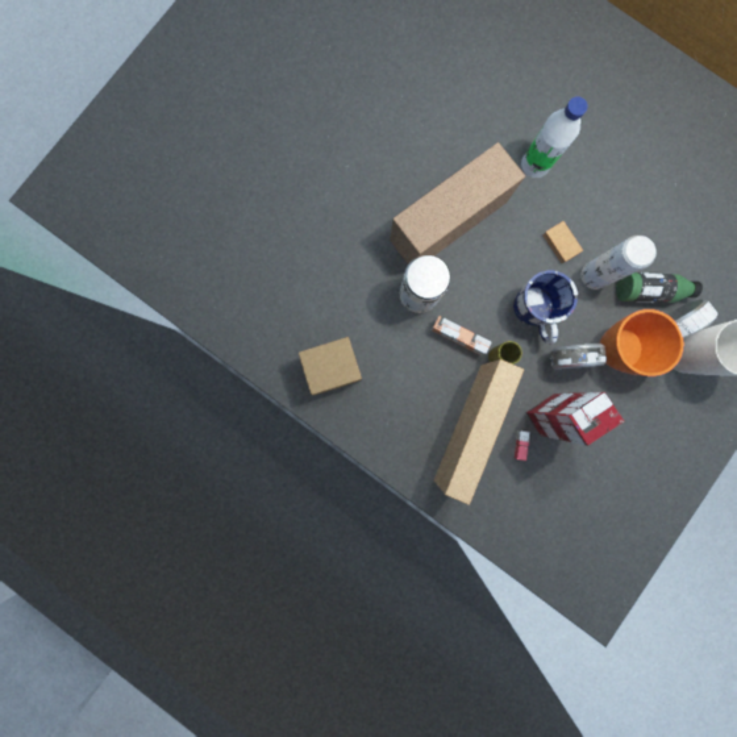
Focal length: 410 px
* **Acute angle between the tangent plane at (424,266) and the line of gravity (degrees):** 90
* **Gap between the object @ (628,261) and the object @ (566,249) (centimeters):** 2.4
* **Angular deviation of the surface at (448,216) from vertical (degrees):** 90
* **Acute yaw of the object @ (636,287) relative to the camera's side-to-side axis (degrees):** 2
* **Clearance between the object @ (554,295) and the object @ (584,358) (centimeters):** 0.9
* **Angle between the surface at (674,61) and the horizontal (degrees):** 0
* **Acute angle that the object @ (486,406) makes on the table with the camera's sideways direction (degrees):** 67
